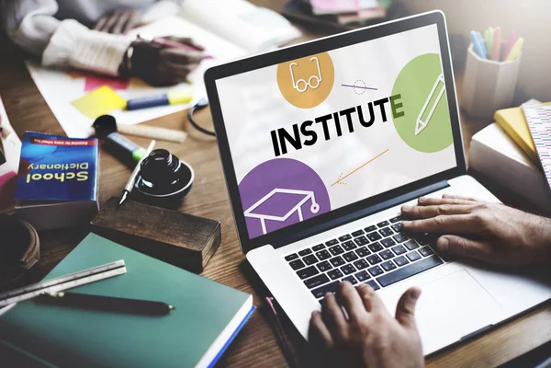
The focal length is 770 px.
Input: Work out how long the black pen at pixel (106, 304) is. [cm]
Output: 16.1 centimetres
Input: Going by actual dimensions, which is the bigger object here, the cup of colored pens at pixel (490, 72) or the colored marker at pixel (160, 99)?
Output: the cup of colored pens
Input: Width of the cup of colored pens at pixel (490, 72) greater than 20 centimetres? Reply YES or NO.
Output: NO
